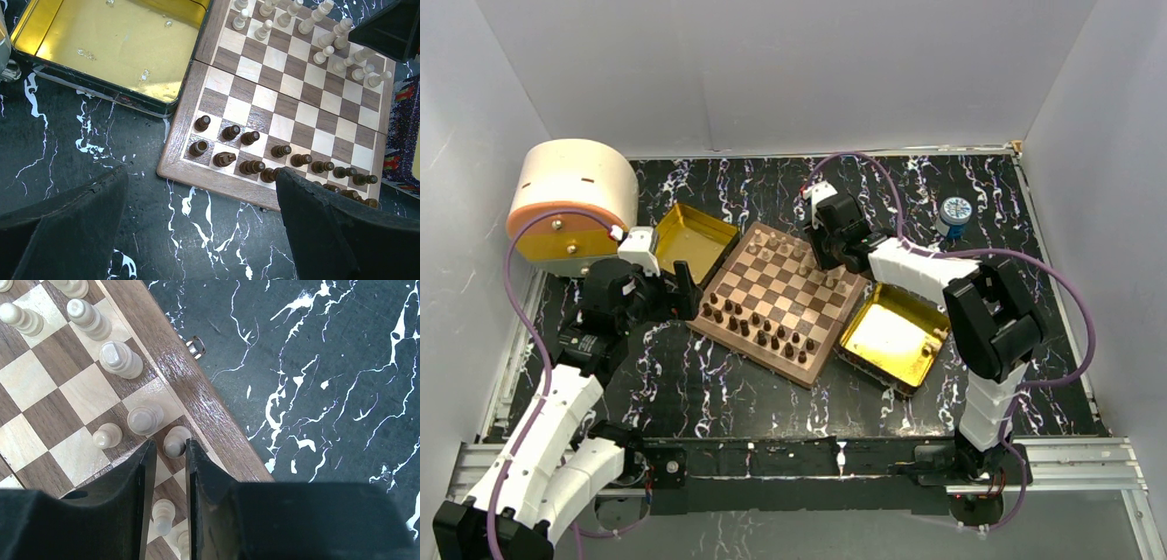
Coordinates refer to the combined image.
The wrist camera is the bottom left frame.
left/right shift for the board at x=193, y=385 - 1.5 centimetres to the right
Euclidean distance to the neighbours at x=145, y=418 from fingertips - 2.5 centimetres
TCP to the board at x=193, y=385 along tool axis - 4.7 centimetres
